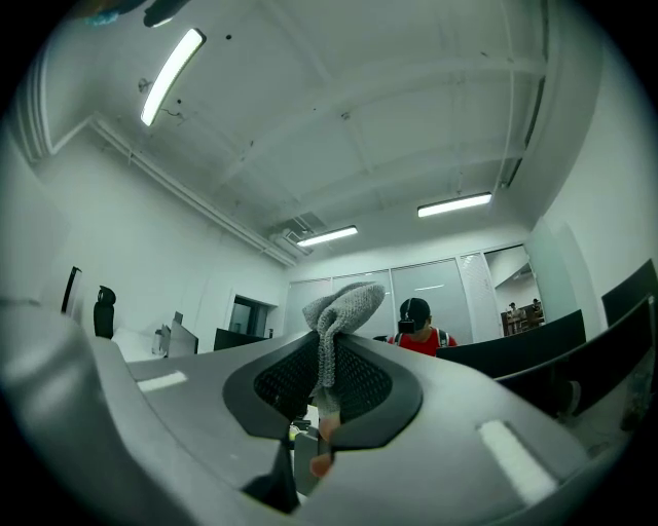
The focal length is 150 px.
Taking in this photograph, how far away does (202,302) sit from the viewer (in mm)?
2058

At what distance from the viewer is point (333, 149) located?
6.687 ft

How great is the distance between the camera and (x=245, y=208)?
306.2 centimetres

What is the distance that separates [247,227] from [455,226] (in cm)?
388.8

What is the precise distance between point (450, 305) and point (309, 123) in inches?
129.64

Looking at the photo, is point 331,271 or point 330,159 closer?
point 330,159

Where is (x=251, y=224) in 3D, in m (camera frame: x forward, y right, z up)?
(3.219, -1.742, 0.716)

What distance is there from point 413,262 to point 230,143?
11.368 feet

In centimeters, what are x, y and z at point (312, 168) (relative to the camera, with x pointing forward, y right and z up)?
(234.9, -28.4, 144.3)

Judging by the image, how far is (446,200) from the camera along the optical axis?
181.6 cm

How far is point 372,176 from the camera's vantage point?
235.4cm

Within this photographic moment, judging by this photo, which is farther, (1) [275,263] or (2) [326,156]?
(1) [275,263]

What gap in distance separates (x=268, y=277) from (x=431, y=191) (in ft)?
12.94

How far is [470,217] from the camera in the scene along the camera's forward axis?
7.439 feet

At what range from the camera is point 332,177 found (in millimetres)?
2506

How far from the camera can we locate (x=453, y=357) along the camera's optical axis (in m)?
0.37

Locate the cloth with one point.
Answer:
[344, 309]

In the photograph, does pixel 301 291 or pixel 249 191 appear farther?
pixel 301 291
